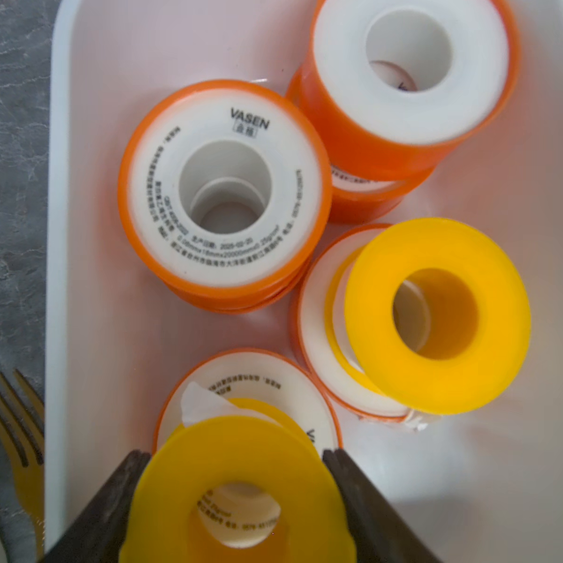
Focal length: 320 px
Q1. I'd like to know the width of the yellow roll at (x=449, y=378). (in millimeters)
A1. The real-world width of the yellow roll at (x=449, y=378) is close to 57 millimetres.

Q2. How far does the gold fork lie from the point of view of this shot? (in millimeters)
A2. Measured from the camera, the gold fork is 142 millimetres away.

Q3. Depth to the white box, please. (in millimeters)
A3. The range from the camera to the white box is 108 millimetres.

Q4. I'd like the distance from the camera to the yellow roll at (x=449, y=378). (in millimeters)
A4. Seen from the camera, the yellow roll at (x=449, y=378) lies at a depth of 97 millimetres.

